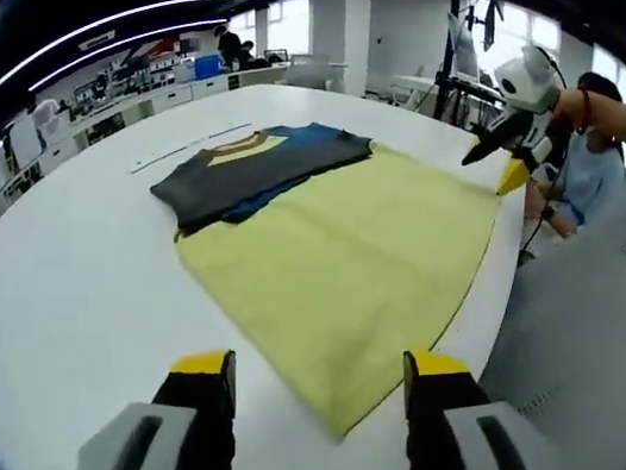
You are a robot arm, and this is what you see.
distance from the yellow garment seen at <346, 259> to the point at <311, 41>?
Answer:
~197.2 inches
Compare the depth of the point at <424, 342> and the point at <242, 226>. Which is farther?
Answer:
The point at <242, 226>
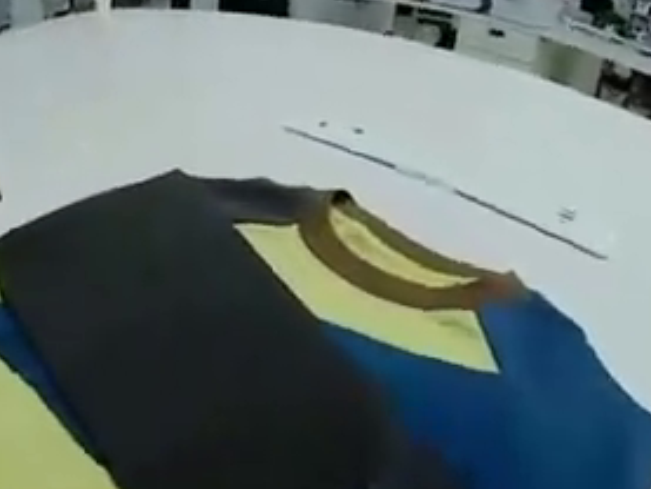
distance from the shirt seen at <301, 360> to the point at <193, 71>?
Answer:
~21.2 inches
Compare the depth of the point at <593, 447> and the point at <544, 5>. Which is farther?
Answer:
The point at <544, 5>
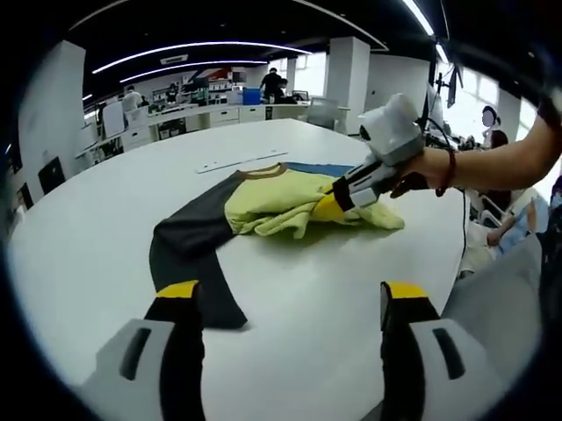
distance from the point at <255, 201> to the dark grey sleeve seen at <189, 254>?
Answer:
~6.5 inches
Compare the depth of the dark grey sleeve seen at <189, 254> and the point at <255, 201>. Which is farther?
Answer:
The point at <255, 201>
